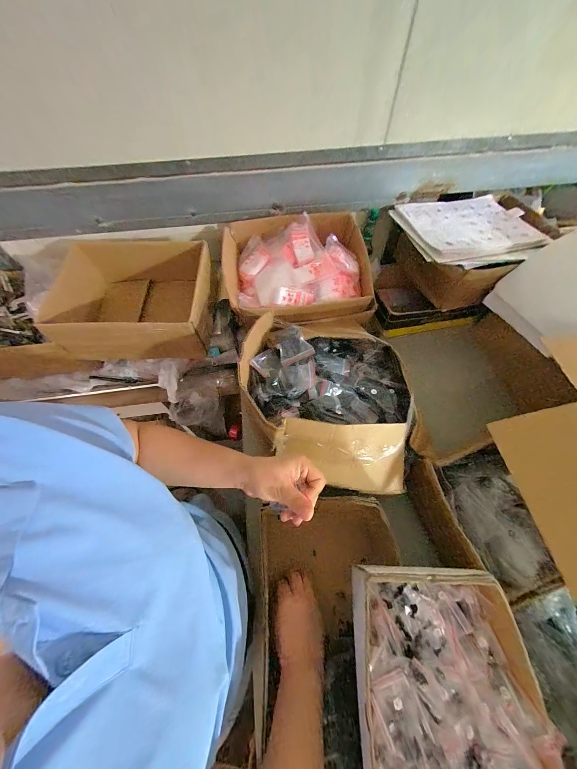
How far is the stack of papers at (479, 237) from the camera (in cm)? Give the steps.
Edges: (388, 211), (550, 241)
Physical size ≈ 40.3 cm
Size in the image = √((550 − 388)² + (241 − 211)²) = 165 px
Focal length ≈ 260 px
Depth = focal length × physical size / size in the image = 260 × 40.3 / 165 = 63.5 cm
